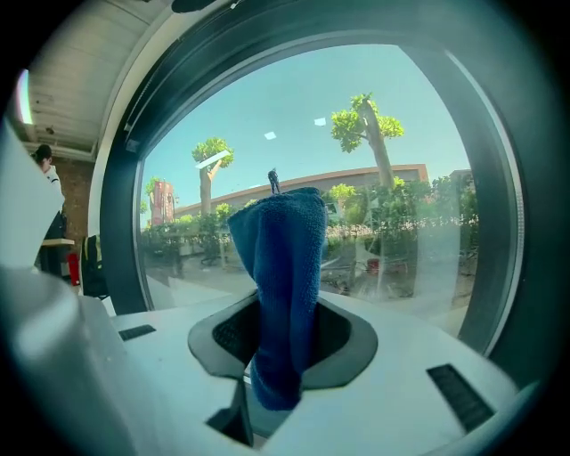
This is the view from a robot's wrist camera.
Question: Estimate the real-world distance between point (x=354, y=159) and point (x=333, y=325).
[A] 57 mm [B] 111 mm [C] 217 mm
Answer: [C] 217 mm

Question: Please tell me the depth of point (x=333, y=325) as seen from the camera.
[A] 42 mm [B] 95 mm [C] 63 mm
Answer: [C] 63 mm

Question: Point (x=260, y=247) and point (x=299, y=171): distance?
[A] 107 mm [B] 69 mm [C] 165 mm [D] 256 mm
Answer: [C] 165 mm

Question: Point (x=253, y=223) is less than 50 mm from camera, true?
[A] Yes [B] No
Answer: [B] No

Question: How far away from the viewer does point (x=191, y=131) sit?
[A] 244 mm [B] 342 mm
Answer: [A] 244 mm

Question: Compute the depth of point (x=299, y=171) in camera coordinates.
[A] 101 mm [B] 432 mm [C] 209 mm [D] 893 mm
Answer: [C] 209 mm

